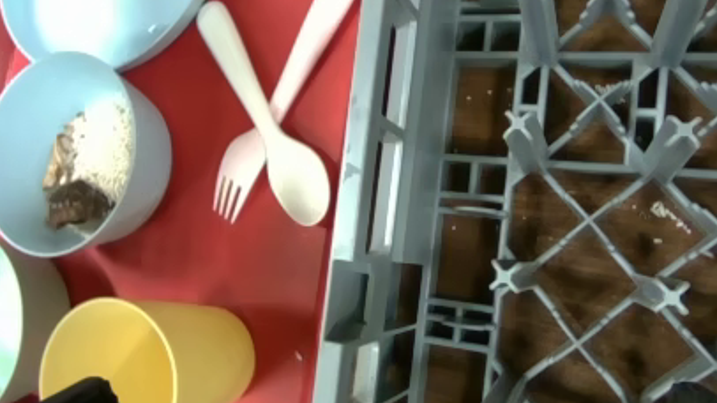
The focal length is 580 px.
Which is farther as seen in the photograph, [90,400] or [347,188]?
[347,188]

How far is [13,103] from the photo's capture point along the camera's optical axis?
0.359 m

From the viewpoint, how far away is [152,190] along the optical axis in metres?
0.339

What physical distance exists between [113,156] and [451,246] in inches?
8.45

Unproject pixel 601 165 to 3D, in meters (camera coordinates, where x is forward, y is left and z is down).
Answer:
(0.254, -0.110, -0.016)

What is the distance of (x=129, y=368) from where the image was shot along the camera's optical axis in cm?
30.5

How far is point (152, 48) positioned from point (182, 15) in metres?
0.030

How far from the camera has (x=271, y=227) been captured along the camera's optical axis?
1.087 ft

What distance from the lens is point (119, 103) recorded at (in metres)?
0.363

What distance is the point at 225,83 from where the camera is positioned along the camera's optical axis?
1.159ft

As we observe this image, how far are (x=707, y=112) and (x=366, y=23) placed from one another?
0.159 m

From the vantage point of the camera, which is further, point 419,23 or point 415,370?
point 415,370

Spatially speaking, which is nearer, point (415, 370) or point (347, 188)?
point (347, 188)

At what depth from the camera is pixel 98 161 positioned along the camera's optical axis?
361 mm

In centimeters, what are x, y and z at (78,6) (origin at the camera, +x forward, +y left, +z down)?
(40.5, 19.3, -13.5)

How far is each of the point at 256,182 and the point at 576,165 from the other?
6.97 inches

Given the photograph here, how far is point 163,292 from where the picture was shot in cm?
35.5

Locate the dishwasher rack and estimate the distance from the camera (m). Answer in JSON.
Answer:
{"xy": [627, 200], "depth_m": 0.262}
